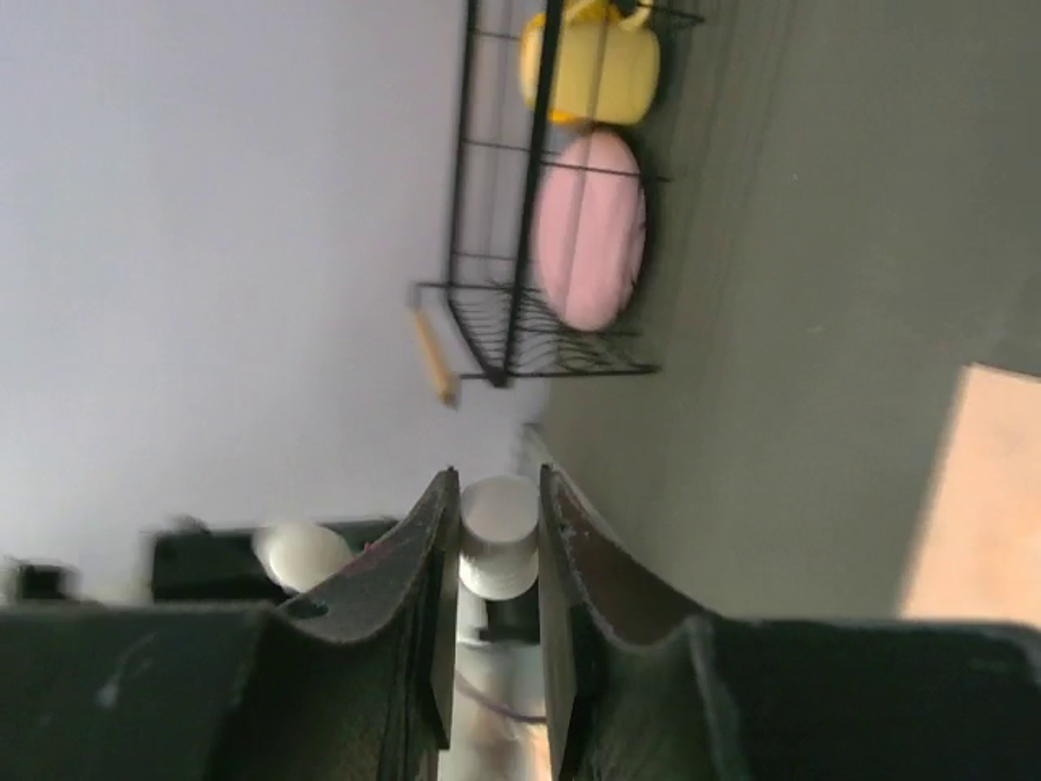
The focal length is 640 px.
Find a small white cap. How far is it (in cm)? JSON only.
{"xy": [500, 505], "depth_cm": 14.1}
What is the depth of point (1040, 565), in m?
0.294
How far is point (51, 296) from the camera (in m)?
0.675
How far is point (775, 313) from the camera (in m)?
0.452
